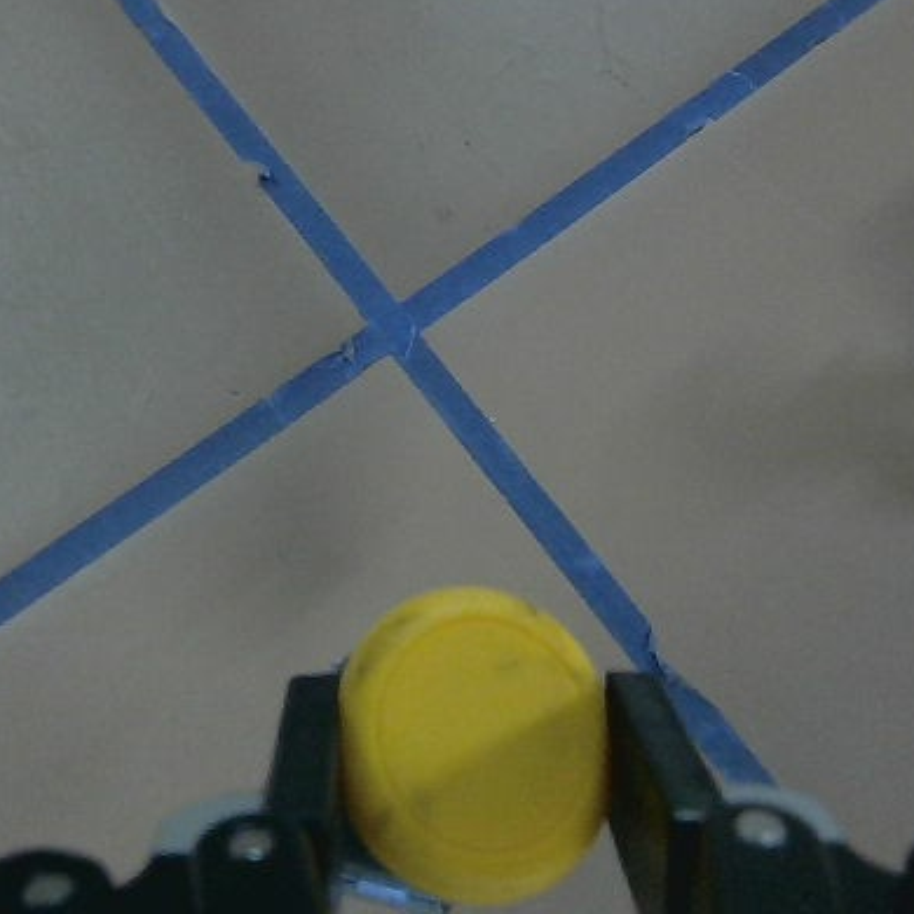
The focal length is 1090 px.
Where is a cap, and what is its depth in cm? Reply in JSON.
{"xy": [476, 762], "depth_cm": 14.2}
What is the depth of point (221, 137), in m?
0.312
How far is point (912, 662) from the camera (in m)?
0.284
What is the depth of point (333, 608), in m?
0.276
